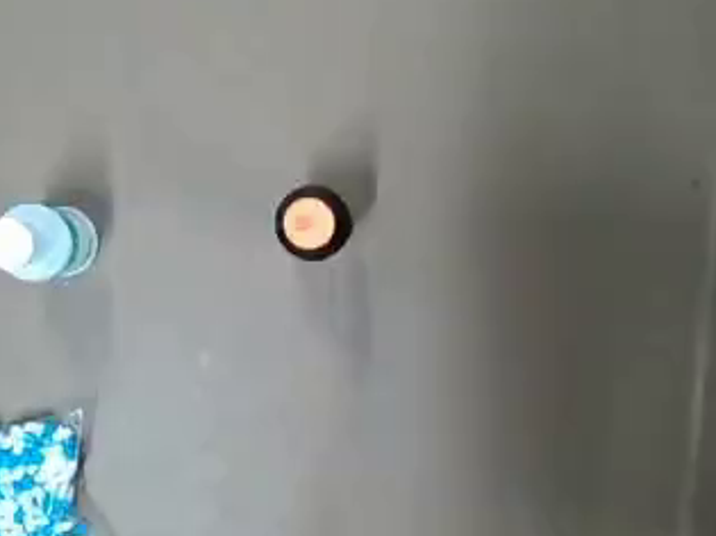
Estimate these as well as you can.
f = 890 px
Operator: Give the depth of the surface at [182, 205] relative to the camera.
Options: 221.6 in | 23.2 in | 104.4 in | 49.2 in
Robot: 23.2 in
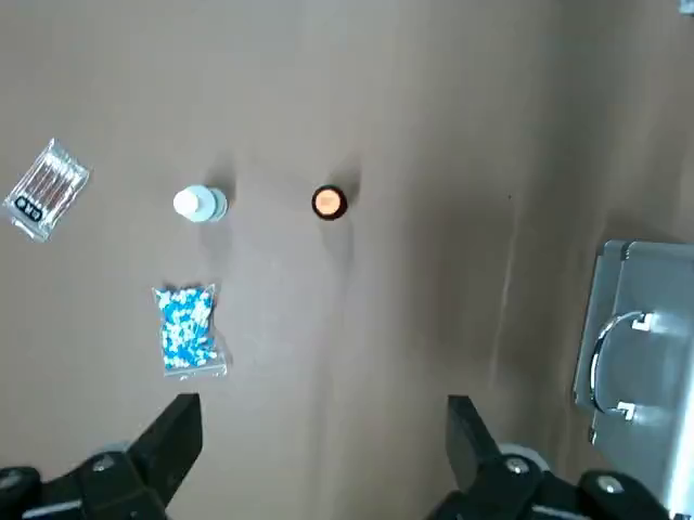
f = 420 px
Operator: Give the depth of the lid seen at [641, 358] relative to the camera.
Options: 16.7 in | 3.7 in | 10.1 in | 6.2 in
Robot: 16.7 in
